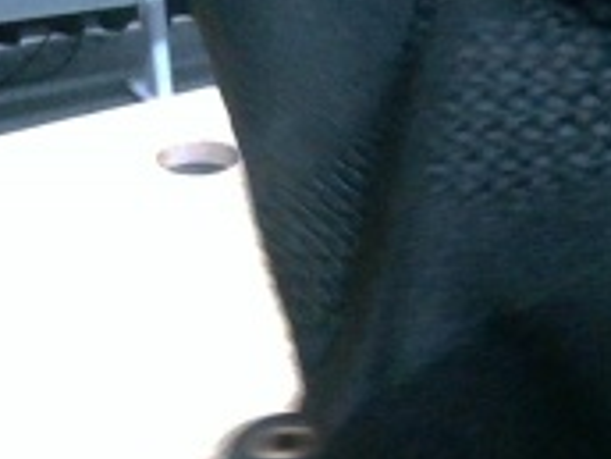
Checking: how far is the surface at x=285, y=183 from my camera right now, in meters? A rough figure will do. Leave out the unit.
0.08
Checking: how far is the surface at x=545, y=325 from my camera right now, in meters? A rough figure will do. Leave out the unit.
0.06
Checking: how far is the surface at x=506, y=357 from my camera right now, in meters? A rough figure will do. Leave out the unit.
0.07
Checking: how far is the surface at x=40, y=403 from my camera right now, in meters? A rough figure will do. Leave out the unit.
0.32
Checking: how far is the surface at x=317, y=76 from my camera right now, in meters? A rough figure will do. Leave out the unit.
0.08
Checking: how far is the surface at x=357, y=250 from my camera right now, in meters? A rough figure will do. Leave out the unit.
0.08
